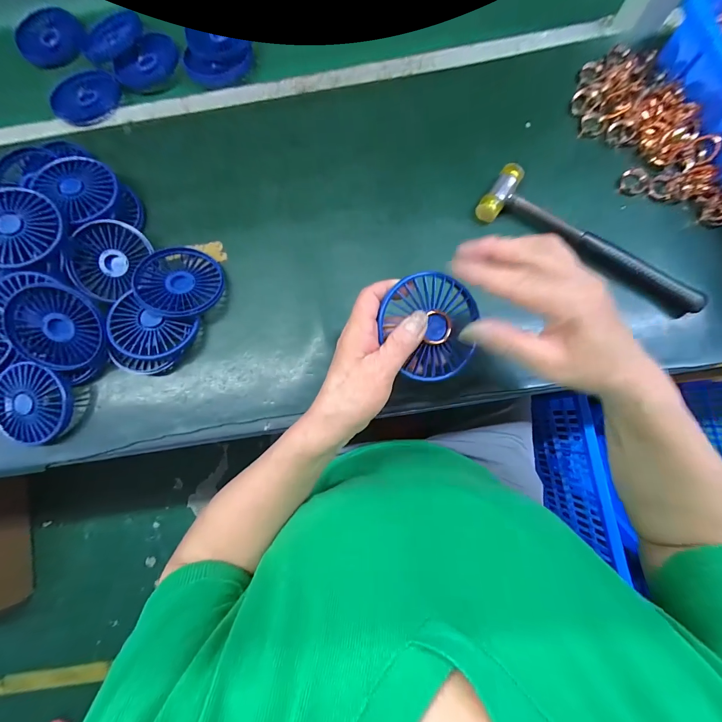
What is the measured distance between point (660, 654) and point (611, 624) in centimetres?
2.0

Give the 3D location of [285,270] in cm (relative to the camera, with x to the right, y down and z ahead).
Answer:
(-8.7, -10.4, 36.7)

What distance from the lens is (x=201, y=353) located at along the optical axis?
362 mm

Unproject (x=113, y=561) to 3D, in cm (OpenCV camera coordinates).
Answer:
(-85.3, 69.2, 110.2)

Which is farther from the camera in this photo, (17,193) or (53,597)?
(53,597)

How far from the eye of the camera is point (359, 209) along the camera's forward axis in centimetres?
36.8

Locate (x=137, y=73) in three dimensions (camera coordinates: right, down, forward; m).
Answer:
(-0.290, -0.374, 0.416)

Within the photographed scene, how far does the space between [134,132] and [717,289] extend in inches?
26.97

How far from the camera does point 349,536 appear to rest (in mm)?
236

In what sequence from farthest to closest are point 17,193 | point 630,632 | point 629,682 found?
point 17,193, point 630,632, point 629,682

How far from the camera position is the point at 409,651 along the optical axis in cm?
15.8

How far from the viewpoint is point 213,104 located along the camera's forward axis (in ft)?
1.33

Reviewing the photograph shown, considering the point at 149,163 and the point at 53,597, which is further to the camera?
the point at 53,597

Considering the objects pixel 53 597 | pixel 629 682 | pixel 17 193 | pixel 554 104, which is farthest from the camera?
pixel 53 597

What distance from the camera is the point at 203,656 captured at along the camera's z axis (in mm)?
178

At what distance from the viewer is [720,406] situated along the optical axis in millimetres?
780

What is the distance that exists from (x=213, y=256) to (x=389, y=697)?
397 mm

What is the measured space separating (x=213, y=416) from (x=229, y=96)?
15.69 inches

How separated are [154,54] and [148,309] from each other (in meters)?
0.36

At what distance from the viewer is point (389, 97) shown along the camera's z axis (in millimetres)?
384

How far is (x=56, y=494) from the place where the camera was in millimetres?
1008

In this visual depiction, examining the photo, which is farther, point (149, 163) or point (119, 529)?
point (119, 529)

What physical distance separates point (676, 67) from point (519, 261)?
1.211ft
